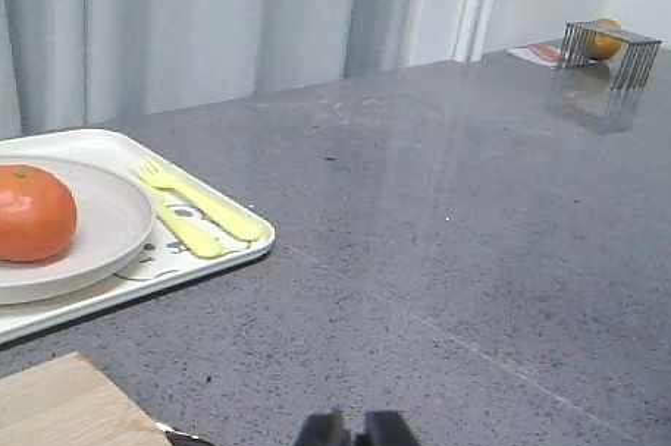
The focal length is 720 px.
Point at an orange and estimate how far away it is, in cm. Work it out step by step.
Location: (16, 211)
Edge pixels: (16, 165), (16, 260)
Size in pixels = 260 - 165 = 95 px
True size ≈ 6.3 cm
Depth = focal length × true size / size in pixels = 720 × 6.3 / 95 = 47.7 cm
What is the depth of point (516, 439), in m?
0.413
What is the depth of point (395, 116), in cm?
89.9
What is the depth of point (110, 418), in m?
0.361
